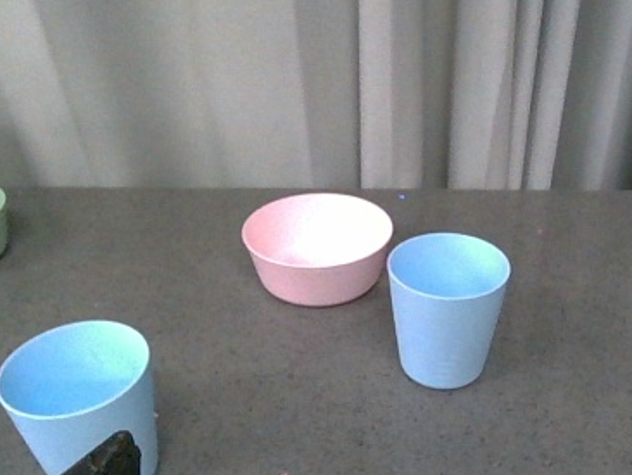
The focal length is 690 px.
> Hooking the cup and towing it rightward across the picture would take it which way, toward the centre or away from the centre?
away from the centre
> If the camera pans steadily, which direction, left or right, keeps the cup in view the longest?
right
